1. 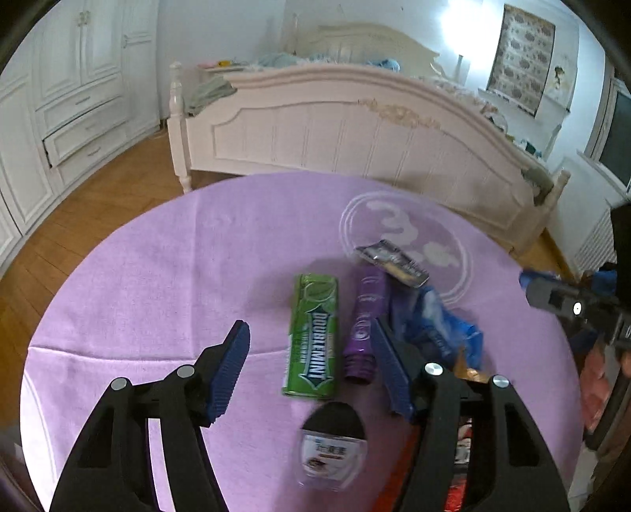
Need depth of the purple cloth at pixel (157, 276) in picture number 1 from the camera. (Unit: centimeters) ~16.8 centimeters.
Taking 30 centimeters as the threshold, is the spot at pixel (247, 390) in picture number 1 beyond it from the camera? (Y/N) N.
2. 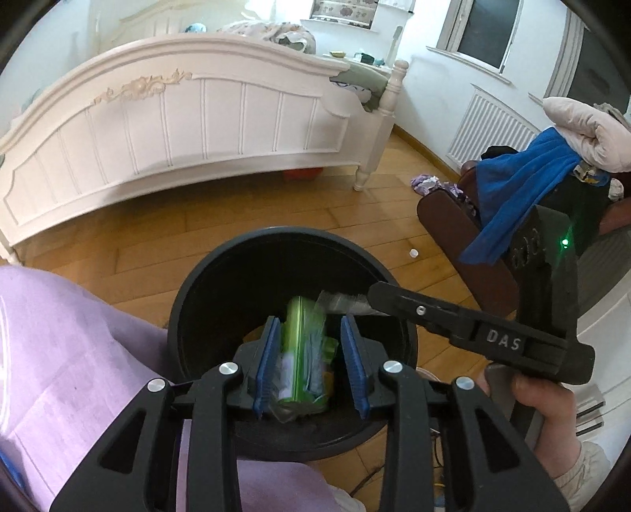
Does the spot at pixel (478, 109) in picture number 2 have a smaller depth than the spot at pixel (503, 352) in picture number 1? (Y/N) N.
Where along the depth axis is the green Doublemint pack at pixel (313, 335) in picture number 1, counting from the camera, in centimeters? ~14.0 centimeters.
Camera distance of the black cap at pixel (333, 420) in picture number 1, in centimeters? ~11.4 centimeters.
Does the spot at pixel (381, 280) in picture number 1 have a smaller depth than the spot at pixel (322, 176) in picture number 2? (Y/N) Y.
